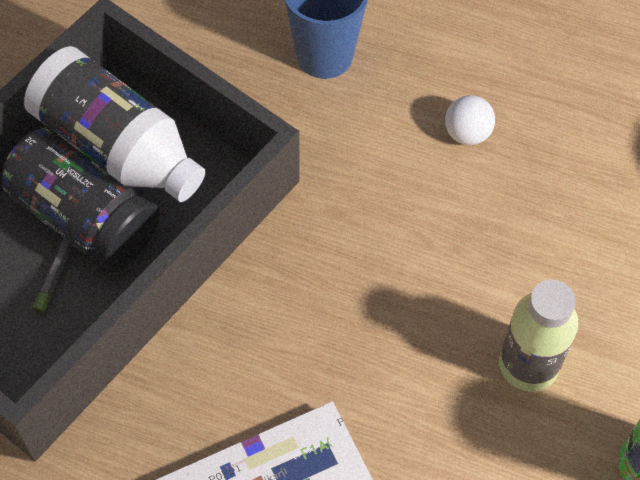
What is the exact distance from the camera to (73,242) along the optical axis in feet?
3.31

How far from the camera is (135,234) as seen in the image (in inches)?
39.83

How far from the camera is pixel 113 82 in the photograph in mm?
997

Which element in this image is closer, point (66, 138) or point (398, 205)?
point (66, 138)

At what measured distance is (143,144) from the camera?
97.3 cm

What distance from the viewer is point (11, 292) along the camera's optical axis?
1.03 metres

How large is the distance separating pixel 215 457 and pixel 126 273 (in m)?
0.17

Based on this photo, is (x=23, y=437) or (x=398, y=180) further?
(x=398, y=180)

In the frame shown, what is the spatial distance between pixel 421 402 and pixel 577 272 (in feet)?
0.54

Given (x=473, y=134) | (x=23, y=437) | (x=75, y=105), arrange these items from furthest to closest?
(x=473, y=134) > (x=75, y=105) > (x=23, y=437)

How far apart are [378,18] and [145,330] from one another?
13.82 inches

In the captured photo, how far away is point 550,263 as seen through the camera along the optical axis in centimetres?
104.7

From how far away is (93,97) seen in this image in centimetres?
98.3

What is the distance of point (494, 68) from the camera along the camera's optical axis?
3.714 feet

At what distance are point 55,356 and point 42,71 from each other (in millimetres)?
211

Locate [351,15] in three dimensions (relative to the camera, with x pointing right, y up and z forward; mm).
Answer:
(24, 174, 1046)

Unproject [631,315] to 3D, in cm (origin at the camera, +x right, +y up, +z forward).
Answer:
(23.7, -5.7, 102.7)
